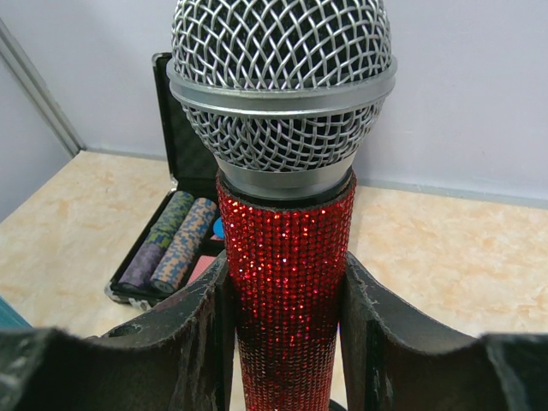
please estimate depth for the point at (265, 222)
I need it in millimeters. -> 92
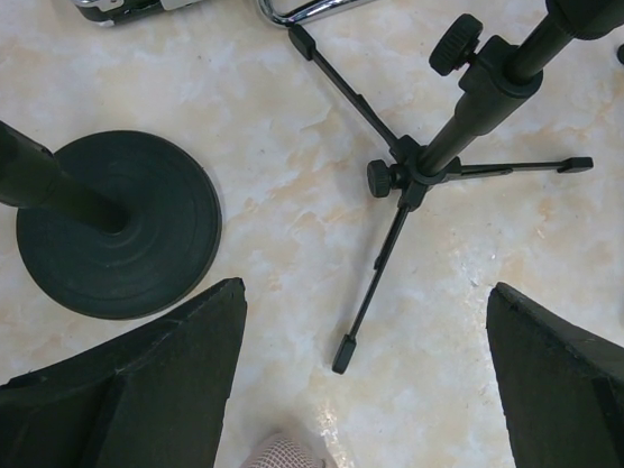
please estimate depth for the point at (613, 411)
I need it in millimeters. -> 69
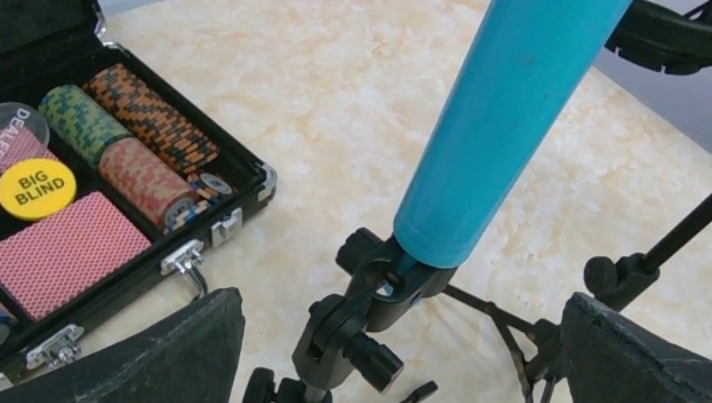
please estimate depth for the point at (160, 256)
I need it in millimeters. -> 400
